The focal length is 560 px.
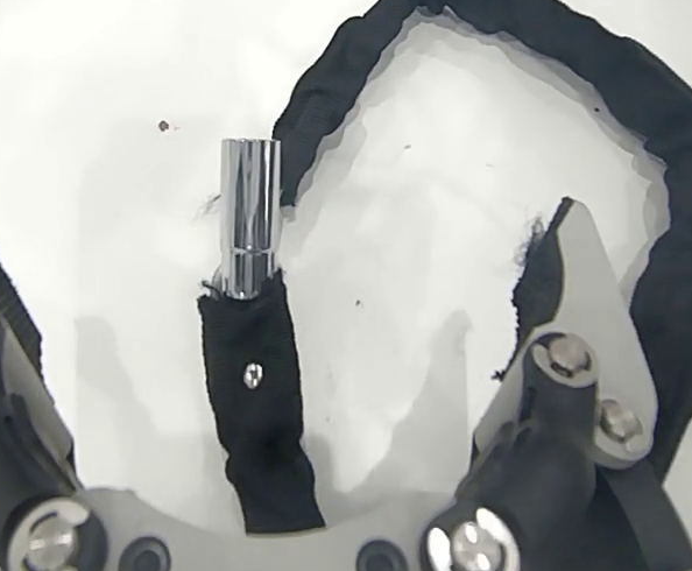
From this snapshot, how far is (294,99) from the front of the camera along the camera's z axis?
0.667ft

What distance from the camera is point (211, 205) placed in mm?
206

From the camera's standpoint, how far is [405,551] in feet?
0.233

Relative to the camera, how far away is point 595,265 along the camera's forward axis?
110 mm

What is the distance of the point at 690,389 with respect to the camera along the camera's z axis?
0.173 m

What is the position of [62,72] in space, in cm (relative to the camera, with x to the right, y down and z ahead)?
(-12.6, -9.2, 22.2)

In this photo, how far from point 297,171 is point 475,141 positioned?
75 mm

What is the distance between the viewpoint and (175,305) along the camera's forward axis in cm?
19.4

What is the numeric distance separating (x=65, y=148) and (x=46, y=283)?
0.058 metres

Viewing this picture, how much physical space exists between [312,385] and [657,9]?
22.1 centimetres

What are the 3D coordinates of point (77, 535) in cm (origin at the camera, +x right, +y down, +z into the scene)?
(-3.0, 2.8, 6.4)

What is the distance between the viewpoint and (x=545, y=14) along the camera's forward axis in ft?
0.701

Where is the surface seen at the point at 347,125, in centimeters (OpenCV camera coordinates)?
(0.1, -6.3, 21.8)

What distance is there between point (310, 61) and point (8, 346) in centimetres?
18.5

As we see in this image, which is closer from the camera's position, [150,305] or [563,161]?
[150,305]

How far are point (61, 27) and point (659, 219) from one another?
0.263 metres

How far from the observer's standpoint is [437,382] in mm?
190

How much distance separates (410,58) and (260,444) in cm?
16.3

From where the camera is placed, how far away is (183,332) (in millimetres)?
191

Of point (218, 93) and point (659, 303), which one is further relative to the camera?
point (218, 93)
